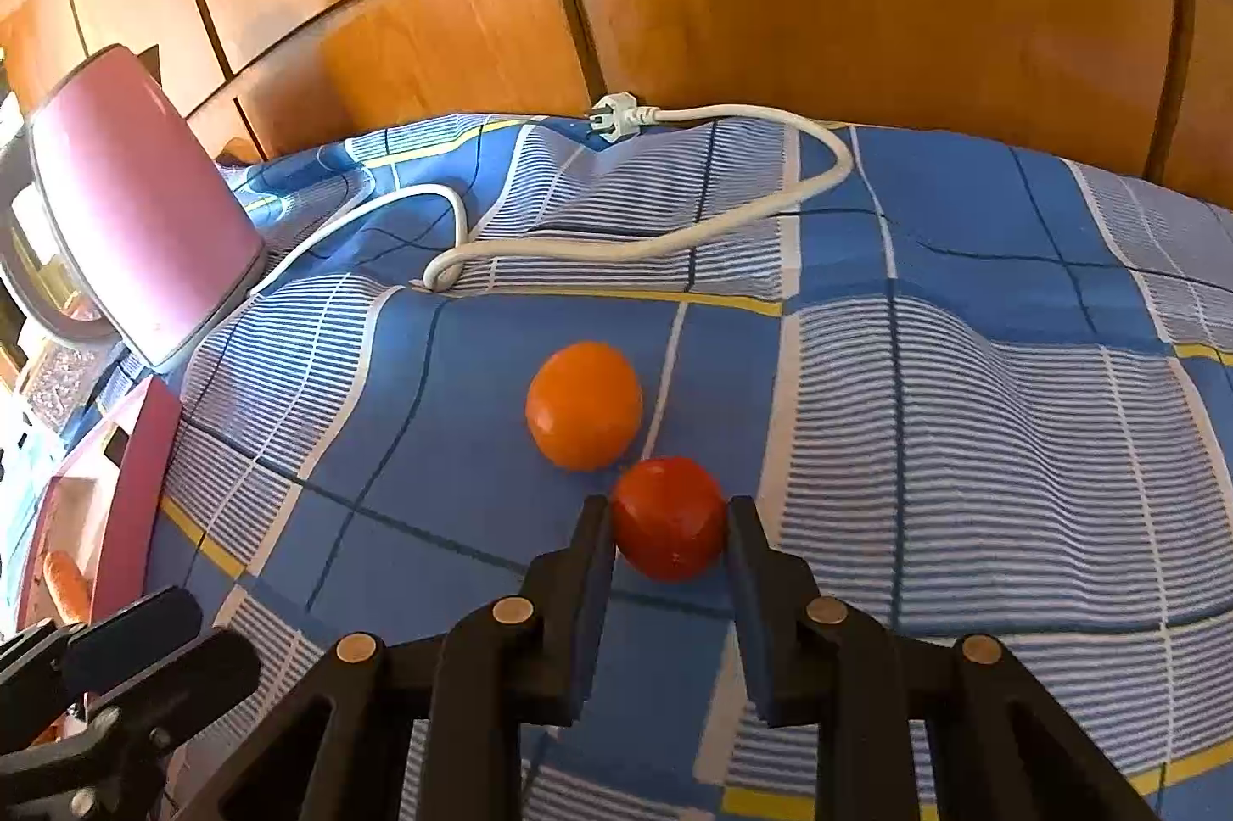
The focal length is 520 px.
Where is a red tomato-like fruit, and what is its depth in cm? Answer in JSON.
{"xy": [667, 500], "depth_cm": 11.4}
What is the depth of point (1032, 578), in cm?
10.2
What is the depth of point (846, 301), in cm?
16.8
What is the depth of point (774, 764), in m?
0.093
